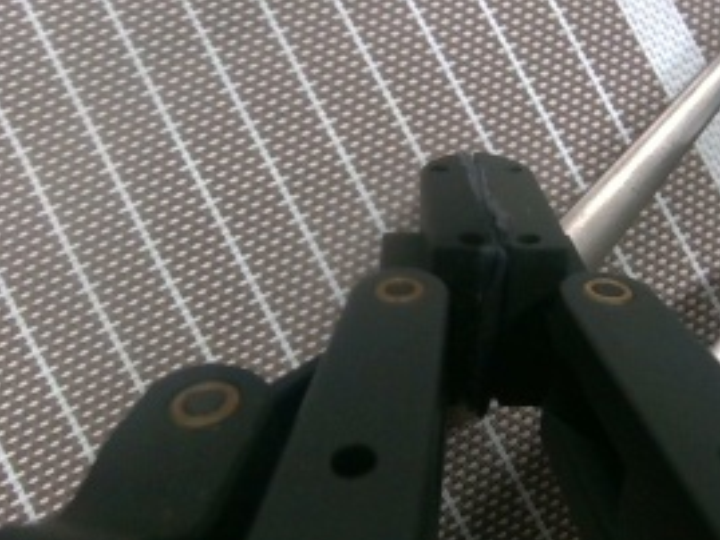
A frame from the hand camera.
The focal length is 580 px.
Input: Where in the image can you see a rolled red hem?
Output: I don't see any rolled red hem in this image.
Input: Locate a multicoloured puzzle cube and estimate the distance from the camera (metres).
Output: I don't see any multicoloured puzzle cube in this image.
Input: Find the placemat and give the pixel.
Output: <132, 140>
